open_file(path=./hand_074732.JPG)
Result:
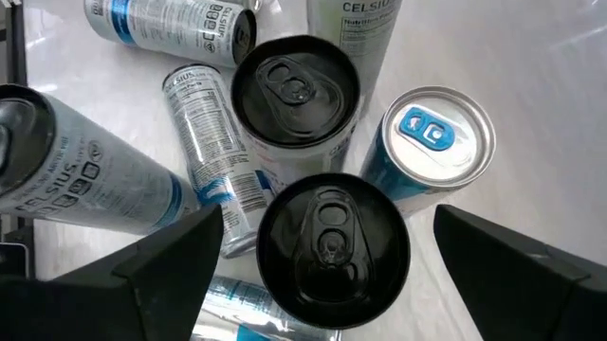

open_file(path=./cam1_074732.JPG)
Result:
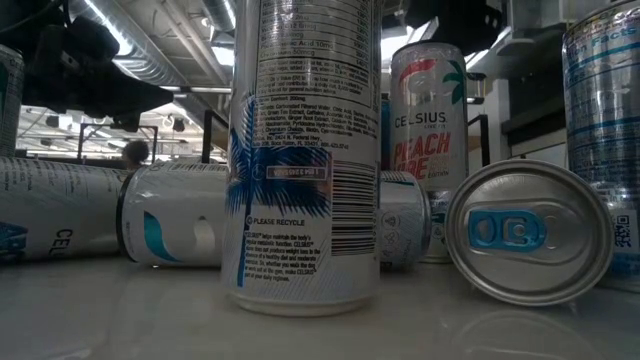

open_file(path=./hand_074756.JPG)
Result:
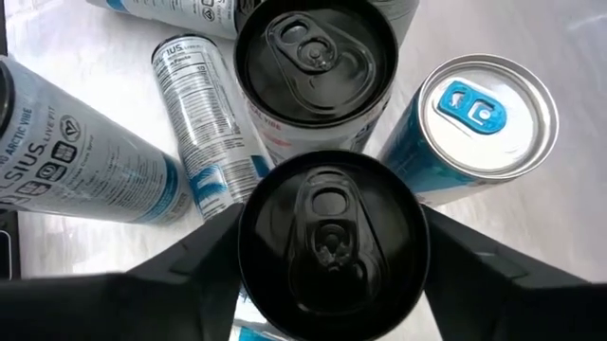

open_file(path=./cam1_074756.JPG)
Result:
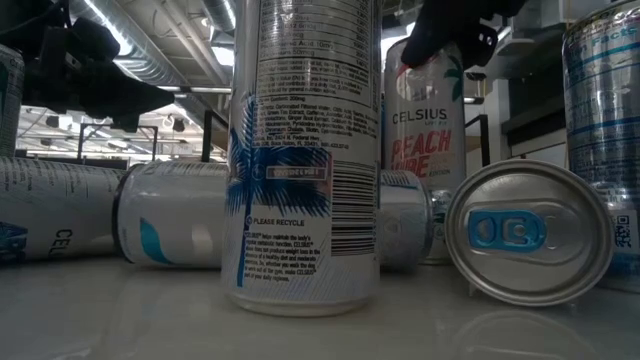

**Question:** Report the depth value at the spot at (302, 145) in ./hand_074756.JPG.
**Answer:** The distance between the lens and the spot at (302, 145) in ./hand_074756.JPG is 10.8 cm.

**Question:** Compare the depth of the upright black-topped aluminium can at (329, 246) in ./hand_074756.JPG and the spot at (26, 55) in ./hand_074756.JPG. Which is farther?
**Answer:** Comparing how far the upright black-topped aluminium can at (329, 246) in ./hand_074756.JPG and the spot at (26, 55) in ./hand_074756.JPG are from the camera, the farther is the spot at (26, 55) in ./hand_074756.JPG.

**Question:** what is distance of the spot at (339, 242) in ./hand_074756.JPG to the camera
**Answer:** The spot at (339, 242) in ./hand_074756.JPG has a depth from the camera of 8.6 cm.

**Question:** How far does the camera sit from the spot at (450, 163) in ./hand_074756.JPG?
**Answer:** The spot at (450, 163) in ./hand_074756.JPG sits 11.2 cm from the camera.

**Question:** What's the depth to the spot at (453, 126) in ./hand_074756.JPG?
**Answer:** The distance from the camera to the spot at (453, 126) in ./hand_074756.JPG is 11.7 cm.

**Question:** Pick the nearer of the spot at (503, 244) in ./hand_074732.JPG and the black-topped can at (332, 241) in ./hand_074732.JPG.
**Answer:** Measured from the camera, the closer of the spot at (503, 244) in ./hand_074732.JPG and the black-topped can at (332, 241) in ./hand_074732.JPG is the spot at (503, 244) in ./hand_074732.JPG.

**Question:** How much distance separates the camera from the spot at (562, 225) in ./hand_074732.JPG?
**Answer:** The range from the camera to the spot at (562, 225) in ./hand_074732.JPG is 25.5 cm.

